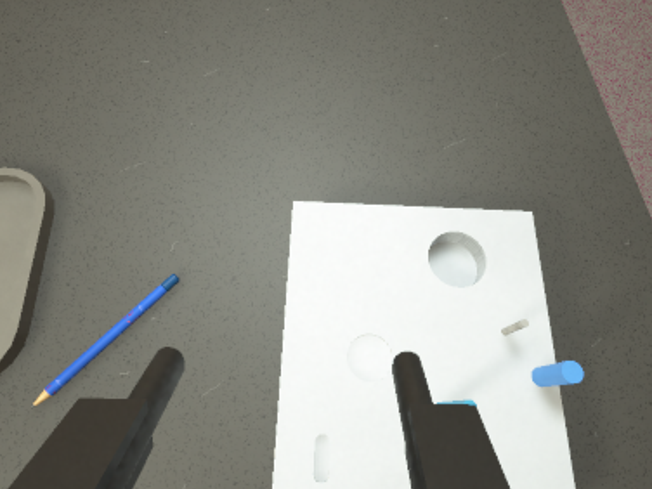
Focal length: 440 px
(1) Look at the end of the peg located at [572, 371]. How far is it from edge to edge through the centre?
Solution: 1.3 cm.
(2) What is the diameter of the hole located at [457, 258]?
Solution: 4.6 cm.
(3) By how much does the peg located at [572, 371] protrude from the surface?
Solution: 4.2 cm.
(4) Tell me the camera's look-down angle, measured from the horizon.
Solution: 70 deg.
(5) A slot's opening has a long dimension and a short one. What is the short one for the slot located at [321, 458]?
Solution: 1.0 cm.
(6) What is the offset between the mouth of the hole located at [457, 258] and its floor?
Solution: 2.3 cm.
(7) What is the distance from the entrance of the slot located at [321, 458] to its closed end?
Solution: 0.4 cm.
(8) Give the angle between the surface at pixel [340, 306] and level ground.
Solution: 0 deg.
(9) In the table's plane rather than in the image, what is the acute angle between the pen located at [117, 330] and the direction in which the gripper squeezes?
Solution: 49 deg.
